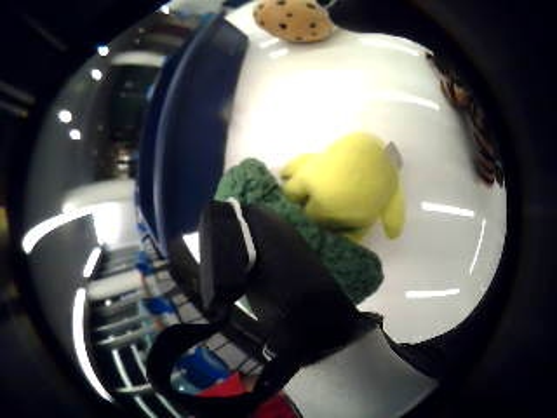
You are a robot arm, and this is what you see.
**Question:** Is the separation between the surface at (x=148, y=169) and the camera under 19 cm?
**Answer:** nope

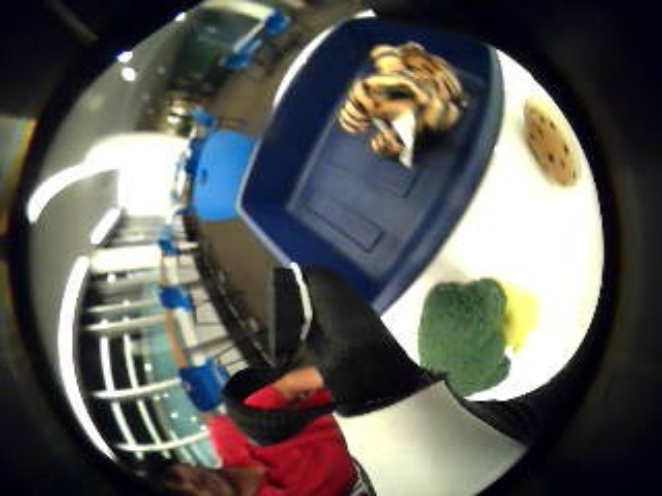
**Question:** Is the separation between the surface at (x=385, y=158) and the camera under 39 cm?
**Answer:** yep

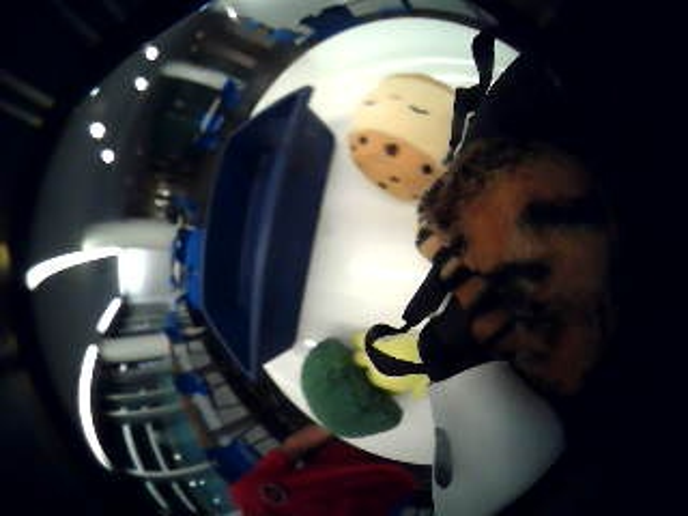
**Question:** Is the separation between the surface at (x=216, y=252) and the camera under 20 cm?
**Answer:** nope

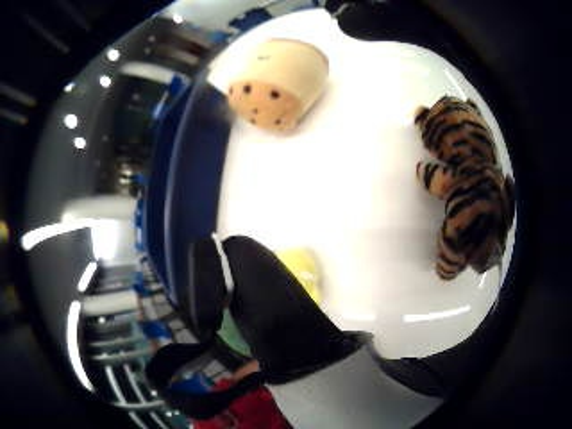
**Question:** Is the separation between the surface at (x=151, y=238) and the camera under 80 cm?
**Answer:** yep

